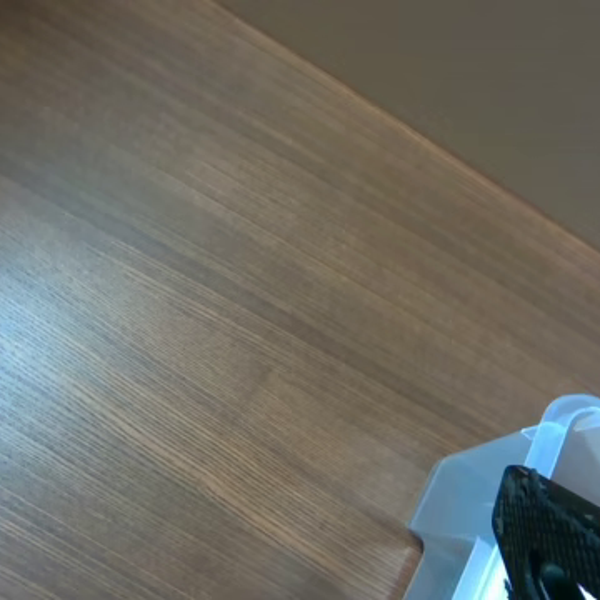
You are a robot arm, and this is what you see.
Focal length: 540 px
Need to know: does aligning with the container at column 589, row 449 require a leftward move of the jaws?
No.
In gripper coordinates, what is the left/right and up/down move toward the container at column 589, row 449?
0.200 m right / 0.139 m down.
